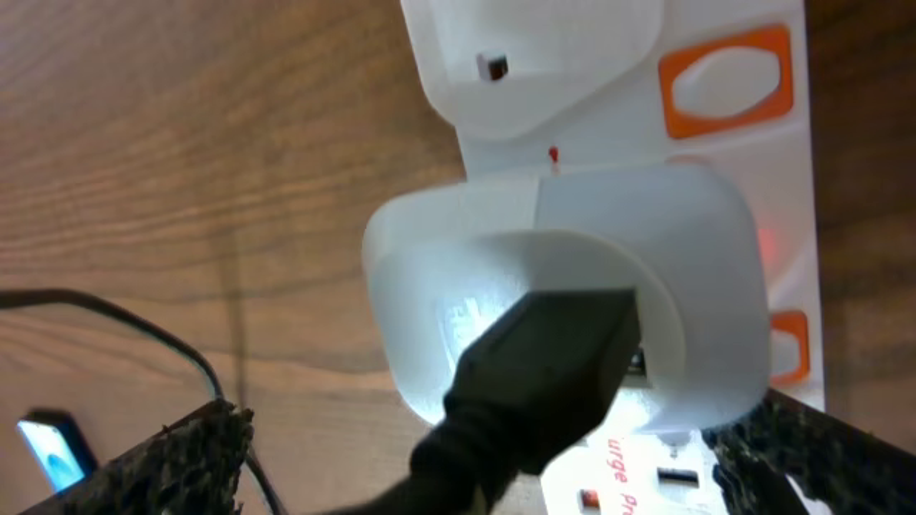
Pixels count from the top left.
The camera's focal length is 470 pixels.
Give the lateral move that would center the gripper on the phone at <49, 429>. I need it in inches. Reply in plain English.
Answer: 11 in left, more or less.
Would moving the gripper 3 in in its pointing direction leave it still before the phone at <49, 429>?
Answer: Yes.
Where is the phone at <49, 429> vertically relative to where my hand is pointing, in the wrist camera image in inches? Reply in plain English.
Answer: Move 7 in down.
